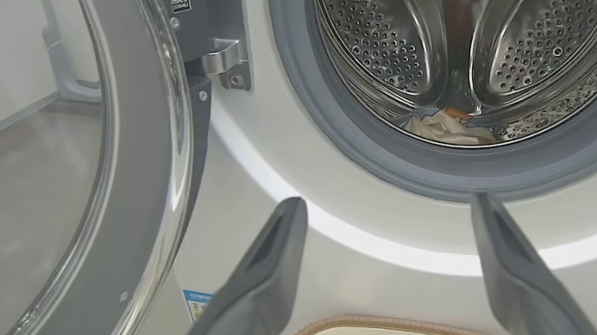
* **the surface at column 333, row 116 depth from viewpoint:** 0.36 meters.
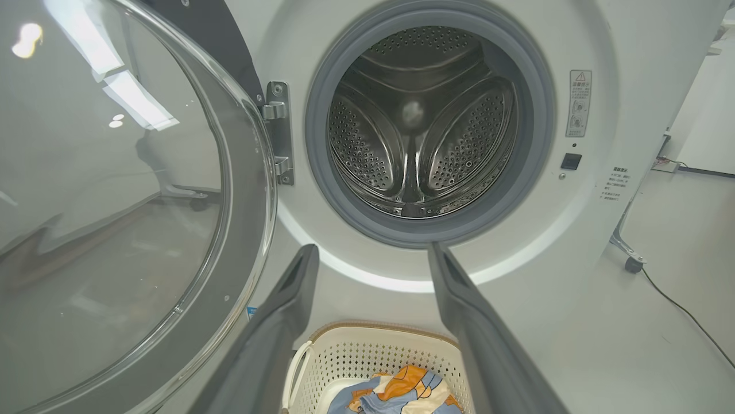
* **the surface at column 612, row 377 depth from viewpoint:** 0.61 meters.
